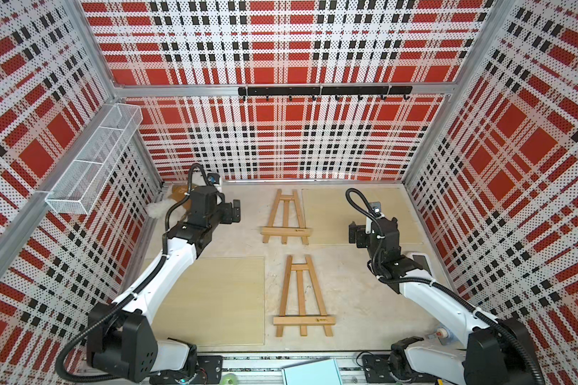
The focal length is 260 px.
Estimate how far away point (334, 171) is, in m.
1.270
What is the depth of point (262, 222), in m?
1.091
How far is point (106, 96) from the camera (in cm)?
90.7
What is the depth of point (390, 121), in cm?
104.8
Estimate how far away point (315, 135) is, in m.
1.098
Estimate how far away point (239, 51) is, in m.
0.831
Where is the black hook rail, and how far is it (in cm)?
(337, 90), 90.1 cm
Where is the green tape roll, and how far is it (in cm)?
(231, 376), 74.1 cm
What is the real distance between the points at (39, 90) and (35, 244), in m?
0.374
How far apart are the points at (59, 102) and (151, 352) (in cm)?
69.3
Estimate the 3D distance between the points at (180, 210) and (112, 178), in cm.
25.9
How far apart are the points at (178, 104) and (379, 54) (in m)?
0.714
